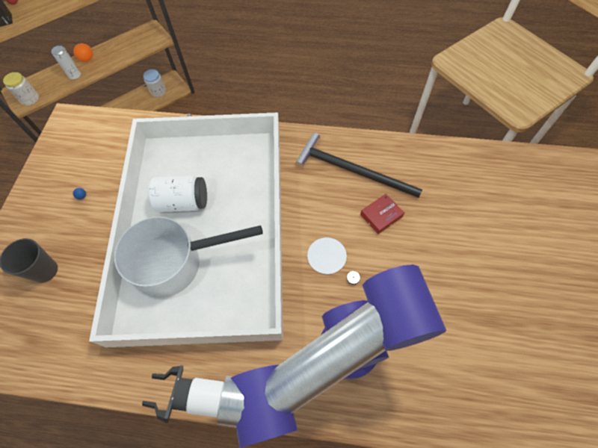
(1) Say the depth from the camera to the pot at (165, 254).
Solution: 99 centimetres
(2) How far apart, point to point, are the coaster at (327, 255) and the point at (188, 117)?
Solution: 54 centimetres
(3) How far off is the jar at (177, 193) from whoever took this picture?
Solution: 98 centimetres
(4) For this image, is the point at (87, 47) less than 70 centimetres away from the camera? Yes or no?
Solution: No
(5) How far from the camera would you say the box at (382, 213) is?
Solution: 101 centimetres
